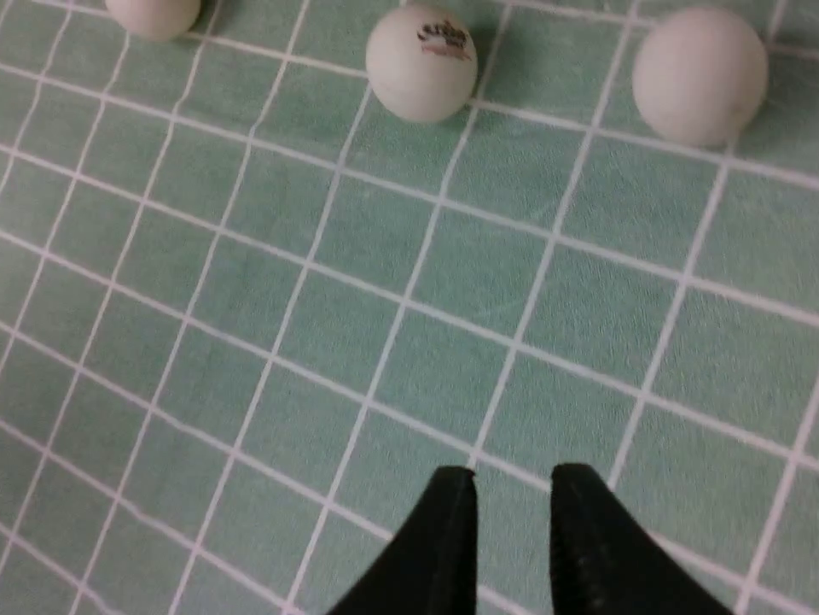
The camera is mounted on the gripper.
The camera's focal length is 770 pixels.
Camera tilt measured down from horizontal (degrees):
61
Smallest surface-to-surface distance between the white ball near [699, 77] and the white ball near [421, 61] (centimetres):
6.1
